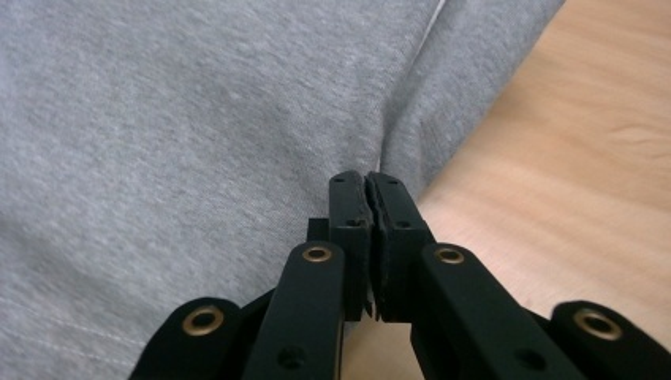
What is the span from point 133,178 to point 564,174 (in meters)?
0.162

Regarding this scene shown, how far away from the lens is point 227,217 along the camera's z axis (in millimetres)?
110

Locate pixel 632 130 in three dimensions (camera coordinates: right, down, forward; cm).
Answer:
(12.7, -2.5, 14.6)

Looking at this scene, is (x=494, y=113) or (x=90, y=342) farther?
(x=494, y=113)

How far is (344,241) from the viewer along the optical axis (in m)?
0.077

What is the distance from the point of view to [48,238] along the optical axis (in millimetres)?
103

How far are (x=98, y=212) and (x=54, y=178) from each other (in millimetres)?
24

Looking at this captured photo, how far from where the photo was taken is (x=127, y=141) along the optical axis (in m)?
0.127

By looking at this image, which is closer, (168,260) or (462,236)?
(168,260)

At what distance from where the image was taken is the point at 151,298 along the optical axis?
9.6 cm

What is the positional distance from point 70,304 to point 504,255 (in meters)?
0.137

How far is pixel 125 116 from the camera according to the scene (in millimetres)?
133

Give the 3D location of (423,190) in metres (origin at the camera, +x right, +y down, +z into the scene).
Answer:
(0.031, 0.000, 0.122)

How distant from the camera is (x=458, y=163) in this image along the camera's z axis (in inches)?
5.21

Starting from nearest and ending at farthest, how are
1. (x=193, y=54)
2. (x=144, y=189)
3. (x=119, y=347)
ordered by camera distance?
(x=119, y=347)
(x=144, y=189)
(x=193, y=54)

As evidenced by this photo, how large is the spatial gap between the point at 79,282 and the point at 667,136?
22.3cm

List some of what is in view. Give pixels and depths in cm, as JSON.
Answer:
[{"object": "cloth", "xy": [182, 119], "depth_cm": 13.2}]

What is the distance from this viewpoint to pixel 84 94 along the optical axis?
0.456ft
